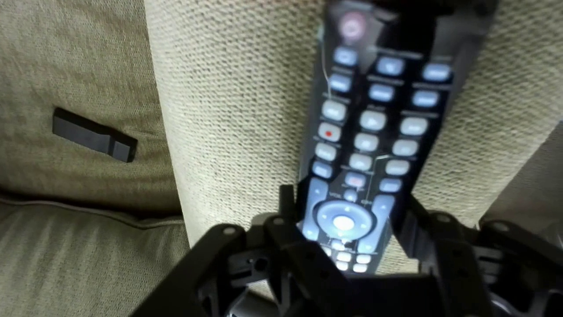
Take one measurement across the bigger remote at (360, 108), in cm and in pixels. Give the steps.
Real size ~ 4.9 cm
Edge pixels: (312, 86), (433, 142)
Apparent size = sqrt((433 - 312)**2 + (142 - 86)**2) = 133 px
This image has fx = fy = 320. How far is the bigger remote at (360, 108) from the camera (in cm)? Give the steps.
Distance = focal length * real size / apparent size = 320 * 4.9 / 133 = 11.8 cm
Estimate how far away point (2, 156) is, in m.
0.552
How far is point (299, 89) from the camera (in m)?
0.147
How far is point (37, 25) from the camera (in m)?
0.412
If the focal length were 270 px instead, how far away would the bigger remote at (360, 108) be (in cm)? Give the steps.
Distance = focal length * real size / apparent size = 270 * 4.9 / 133 = 9.9 cm
